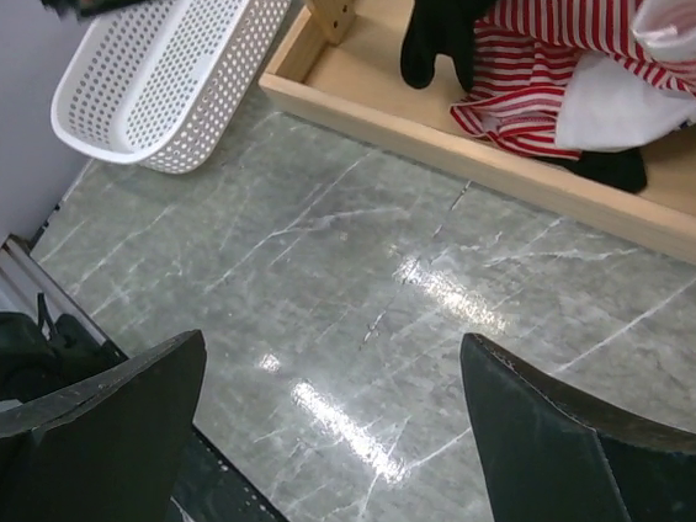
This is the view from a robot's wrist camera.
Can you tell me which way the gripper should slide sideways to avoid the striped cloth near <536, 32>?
left
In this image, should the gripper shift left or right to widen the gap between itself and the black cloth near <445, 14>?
left
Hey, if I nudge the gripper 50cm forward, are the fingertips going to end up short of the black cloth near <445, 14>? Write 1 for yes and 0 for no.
0
